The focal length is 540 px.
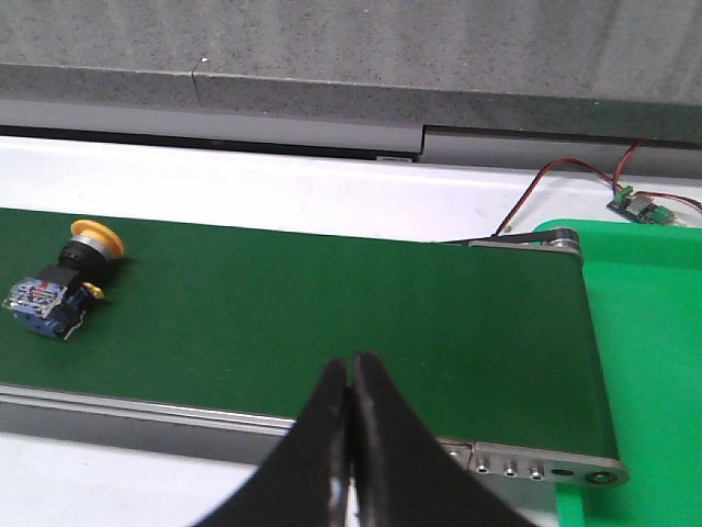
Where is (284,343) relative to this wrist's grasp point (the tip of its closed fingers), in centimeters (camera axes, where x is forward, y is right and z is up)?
(22.1, -4.2, -2.6)

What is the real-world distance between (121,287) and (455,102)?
32.7 cm

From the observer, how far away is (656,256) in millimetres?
454

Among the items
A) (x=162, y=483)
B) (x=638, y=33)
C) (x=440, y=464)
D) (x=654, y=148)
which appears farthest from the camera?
(x=638, y=33)

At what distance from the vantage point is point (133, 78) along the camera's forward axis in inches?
20.89

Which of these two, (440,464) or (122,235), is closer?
(440,464)

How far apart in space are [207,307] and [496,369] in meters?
0.187

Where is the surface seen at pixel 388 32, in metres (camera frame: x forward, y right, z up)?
(0.576, 0.044, 0.232)

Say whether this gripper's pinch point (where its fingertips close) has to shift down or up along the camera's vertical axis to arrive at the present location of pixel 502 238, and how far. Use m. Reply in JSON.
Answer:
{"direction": "up", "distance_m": 0.041}

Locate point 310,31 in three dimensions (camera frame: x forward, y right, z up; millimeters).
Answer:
(582, -39, 235)

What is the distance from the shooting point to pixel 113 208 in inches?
20.79

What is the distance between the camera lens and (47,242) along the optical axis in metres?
0.404

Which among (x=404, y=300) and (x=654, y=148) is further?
(x=654, y=148)

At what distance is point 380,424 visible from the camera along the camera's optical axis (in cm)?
8.4

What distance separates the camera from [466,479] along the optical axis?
69 mm

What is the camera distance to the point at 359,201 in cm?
52.9

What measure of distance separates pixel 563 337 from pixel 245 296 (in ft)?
0.674

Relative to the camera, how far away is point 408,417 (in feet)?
0.281

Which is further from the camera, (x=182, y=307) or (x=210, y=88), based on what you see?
(x=210, y=88)

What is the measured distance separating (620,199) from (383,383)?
0.485 meters

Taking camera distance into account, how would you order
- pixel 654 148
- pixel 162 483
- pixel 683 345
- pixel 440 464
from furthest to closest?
1. pixel 654 148
2. pixel 683 345
3. pixel 162 483
4. pixel 440 464

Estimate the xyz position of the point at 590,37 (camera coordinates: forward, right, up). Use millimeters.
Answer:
(560, 250, 218)

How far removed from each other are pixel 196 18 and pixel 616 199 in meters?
0.479

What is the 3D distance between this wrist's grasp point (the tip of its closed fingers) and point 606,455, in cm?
22.5

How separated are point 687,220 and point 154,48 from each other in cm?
54.3

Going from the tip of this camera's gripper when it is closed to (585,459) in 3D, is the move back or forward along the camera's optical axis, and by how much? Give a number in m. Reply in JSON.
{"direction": "forward", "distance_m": 0.166}

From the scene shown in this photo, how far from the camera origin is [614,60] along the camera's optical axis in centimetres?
52.4
